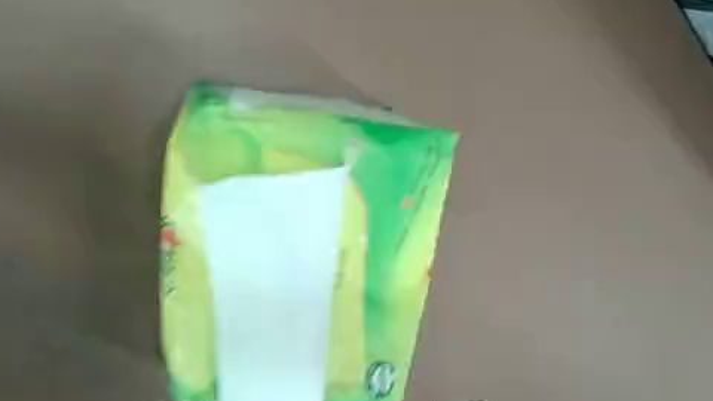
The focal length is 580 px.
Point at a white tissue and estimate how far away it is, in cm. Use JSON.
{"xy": [272, 229], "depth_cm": 21.0}
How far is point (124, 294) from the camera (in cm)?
25.2
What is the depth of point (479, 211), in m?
0.31
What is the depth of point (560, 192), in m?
0.33
